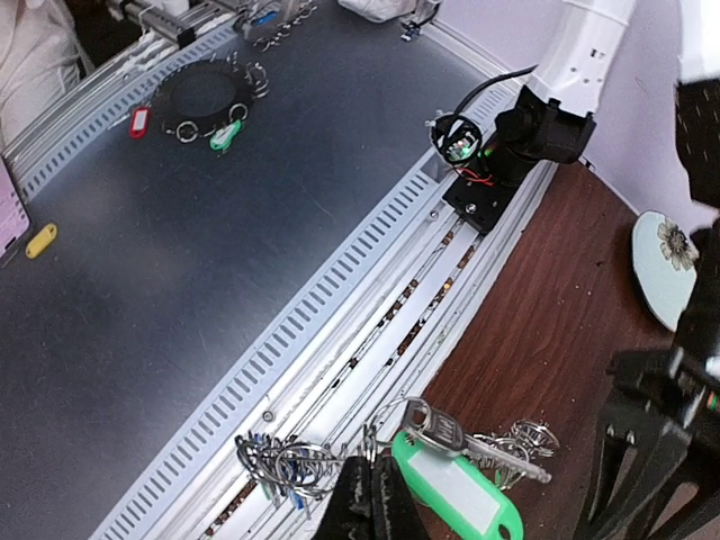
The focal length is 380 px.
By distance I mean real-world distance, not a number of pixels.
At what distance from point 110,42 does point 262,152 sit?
512 millimetres

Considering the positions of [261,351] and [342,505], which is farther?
[261,351]

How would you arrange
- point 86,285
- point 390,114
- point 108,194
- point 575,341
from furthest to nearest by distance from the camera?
point 390,114 > point 575,341 > point 108,194 > point 86,285

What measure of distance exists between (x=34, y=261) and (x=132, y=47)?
0.34m

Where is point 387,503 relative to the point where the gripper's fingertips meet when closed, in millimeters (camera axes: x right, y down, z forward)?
(3, -7, -24)

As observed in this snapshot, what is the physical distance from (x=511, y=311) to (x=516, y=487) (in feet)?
0.65

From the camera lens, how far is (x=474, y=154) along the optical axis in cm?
46.2

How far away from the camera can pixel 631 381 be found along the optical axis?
0.483ft

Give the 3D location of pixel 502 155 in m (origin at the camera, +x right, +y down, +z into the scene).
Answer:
(0.161, -0.131, 0.417)

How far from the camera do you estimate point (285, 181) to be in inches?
15.94

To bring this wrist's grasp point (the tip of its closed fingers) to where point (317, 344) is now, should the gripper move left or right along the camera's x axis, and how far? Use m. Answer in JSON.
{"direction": "left", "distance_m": 0.047}

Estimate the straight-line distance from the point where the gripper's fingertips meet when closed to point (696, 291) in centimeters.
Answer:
20.1

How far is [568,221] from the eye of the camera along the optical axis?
0.47m

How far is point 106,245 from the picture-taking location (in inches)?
13.53

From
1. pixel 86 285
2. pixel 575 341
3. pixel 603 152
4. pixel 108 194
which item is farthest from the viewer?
pixel 603 152

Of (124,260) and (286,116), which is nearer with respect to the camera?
(124,260)

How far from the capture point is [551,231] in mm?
458

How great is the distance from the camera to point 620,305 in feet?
1.46

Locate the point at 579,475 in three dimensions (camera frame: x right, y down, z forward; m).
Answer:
(0.254, 0.246, 0.357)

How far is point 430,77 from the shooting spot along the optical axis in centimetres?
50.4

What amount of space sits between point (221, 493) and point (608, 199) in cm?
63.3

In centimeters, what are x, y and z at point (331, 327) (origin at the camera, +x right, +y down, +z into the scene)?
(-3.3, 5.8, 36.4)

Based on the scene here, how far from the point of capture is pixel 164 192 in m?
0.38

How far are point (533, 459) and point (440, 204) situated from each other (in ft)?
1.02

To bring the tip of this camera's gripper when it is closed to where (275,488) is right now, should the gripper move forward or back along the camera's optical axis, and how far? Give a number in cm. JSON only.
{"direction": "forward", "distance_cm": 21.3}

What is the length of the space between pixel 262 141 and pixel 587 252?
0.44 metres
